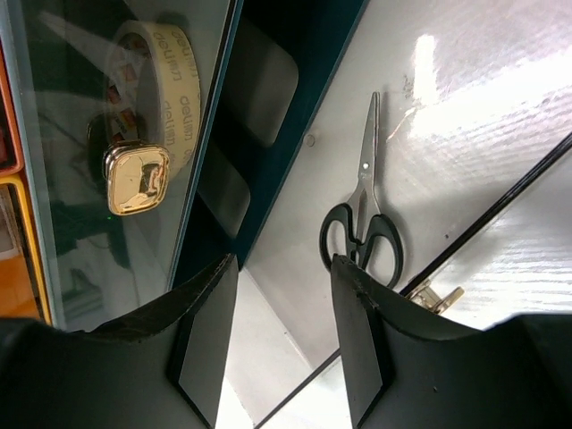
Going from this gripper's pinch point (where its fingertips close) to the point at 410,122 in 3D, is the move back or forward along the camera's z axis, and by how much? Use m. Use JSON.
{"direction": "forward", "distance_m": 0.035}

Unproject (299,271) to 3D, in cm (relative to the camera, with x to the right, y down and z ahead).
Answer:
(1.4, 4.6, 28.0)

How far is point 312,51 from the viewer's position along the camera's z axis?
0.704 feet

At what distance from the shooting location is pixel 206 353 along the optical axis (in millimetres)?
97

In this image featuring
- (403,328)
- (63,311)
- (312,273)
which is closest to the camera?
(403,328)

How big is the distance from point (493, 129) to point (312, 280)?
16.3cm

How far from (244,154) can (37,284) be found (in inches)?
6.62

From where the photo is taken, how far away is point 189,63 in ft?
0.523

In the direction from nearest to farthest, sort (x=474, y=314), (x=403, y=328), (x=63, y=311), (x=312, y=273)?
(x=403, y=328) < (x=474, y=314) < (x=63, y=311) < (x=312, y=273)

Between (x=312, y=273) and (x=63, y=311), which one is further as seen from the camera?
(x=312, y=273)

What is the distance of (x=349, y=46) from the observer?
200mm

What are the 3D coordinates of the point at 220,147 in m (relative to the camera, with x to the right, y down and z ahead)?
(-0.056, -0.059, 0.313)

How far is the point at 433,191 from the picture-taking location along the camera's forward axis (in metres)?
0.183

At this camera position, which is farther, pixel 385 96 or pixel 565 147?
pixel 385 96

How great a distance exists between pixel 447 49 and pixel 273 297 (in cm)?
23.4

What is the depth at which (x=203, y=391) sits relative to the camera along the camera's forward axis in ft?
0.309

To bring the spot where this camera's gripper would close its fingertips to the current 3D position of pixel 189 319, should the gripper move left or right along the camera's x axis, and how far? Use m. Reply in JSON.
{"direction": "left", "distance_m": 0.022}

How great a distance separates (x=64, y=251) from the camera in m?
0.182

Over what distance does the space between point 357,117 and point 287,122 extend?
5.6cm

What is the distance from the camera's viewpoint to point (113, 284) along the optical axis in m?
0.235

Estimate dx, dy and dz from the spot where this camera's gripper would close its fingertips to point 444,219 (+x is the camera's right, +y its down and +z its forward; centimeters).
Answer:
(8.4, -1.7, 3.3)

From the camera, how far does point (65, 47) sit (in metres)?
0.126

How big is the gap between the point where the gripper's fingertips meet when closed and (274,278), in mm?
164

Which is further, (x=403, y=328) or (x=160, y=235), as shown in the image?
(x=160, y=235)

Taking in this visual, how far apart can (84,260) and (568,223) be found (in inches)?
9.33

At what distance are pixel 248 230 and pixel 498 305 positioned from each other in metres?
0.197

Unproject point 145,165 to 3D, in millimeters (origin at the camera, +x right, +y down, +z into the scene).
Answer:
(-59, -20, 151)
